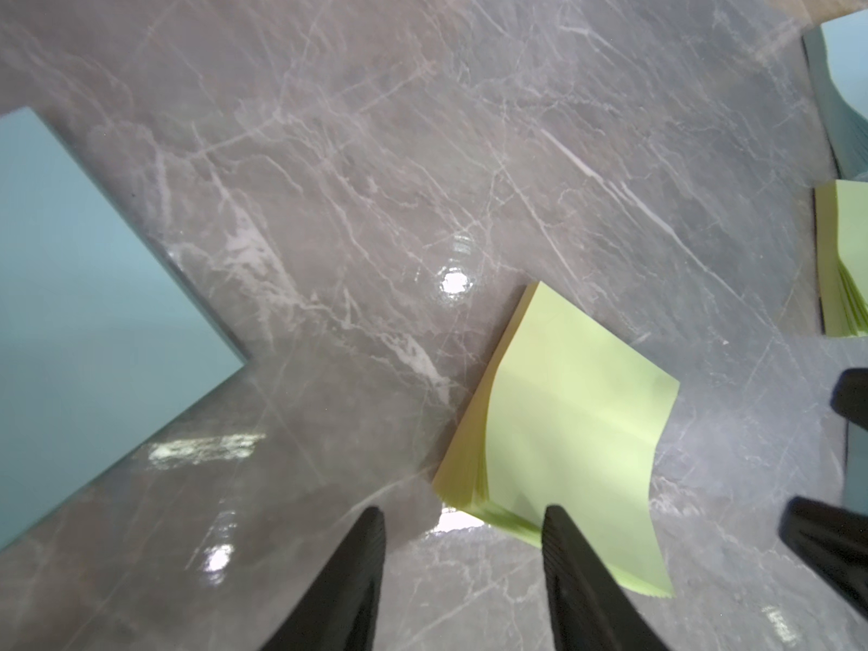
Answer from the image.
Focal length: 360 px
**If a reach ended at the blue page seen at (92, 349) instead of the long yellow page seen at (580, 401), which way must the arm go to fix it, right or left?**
Right

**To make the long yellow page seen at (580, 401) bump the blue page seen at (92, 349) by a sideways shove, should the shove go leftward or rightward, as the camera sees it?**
Leftward

